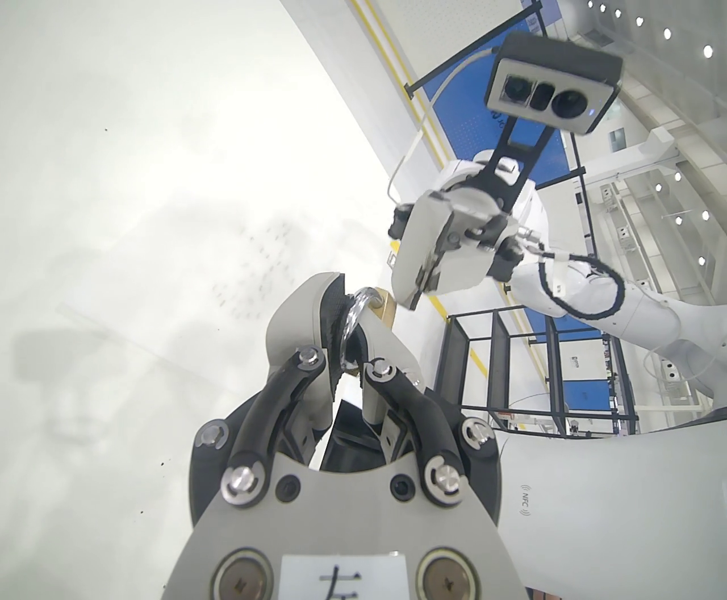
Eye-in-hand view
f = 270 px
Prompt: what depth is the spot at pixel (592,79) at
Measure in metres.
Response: Around 0.126m.

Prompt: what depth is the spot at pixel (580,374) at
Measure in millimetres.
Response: That's 4206mm.

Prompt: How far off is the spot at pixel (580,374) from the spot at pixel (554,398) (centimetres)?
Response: Straight line: 371.7cm.

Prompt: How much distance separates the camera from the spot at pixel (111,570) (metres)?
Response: Approximately 0.180m.

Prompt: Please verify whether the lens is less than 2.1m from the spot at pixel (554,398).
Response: Yes.

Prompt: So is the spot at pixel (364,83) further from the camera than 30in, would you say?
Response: Yes.

